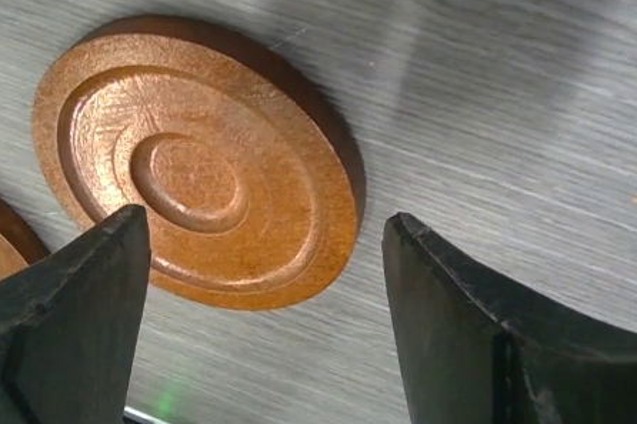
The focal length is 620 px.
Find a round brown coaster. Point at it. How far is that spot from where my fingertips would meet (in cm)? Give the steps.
Where the fingertips would meet: at (264, 222), depth ≈ 14.9 cm
Round brown coaster: at (184, 126), depth ≈ 18.1 cm
Forward = object depth − fingertip depth = 18.1 − 14.9 = 3.2 cm
Right of the fingertips ≈ -2.4 cm
Down from the fingertips ≈ -2.4 cm
Total distance = √(forward² + right² + down²) = √(3.2² + (-2.4)² + (-2.4)²) = 4.7 cm
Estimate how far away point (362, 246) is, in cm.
20.2
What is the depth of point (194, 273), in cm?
22.0
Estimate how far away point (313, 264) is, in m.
0.196
